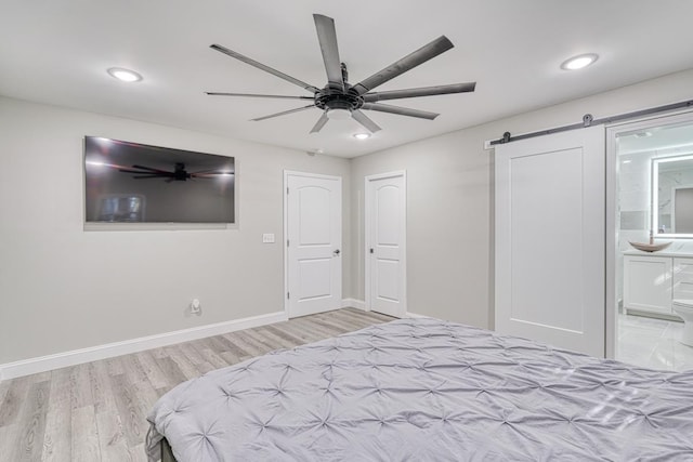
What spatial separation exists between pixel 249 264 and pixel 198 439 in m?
3.39

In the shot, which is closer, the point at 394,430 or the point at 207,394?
the point at 394,430

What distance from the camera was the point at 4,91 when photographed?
274 cm

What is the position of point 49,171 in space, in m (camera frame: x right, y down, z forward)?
(-2.84, -0.57, 3.04)

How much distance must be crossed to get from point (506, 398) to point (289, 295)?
377cm

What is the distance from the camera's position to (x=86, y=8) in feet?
5.66

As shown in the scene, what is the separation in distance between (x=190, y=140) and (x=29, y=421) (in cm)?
294

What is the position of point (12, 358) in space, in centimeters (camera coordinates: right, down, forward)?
(-303, 116, 289)

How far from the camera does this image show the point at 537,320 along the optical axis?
3.10 metres

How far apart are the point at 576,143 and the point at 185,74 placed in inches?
132

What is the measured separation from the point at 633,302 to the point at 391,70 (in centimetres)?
524

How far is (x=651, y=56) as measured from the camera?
2203 millimetres

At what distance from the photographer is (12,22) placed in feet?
5.99

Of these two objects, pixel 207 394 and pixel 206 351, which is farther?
pixel 206 351

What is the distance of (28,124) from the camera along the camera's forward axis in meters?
2.95

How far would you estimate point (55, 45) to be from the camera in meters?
2.06

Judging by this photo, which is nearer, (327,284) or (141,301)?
(141,301)

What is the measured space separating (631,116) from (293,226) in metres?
3.89

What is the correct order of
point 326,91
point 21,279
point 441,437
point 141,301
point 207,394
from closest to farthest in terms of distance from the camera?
point 441,437 → point 207,394 → point 326,91 → point 21,279 → point 141,301

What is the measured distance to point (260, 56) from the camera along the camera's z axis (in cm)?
219

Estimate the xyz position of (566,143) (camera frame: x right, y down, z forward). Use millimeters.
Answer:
(2015, -802, 2910)

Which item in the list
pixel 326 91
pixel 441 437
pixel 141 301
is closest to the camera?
pixel 441 437

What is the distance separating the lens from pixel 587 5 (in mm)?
1697
